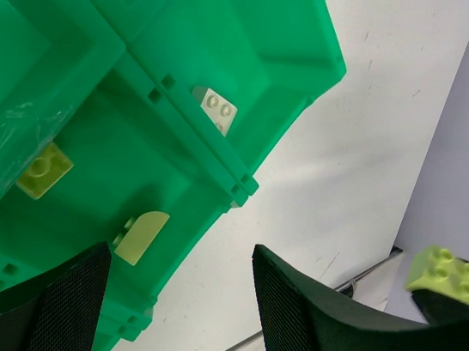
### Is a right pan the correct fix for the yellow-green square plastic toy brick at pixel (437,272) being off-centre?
yes

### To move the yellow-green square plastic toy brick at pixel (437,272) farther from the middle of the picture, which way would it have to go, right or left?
right

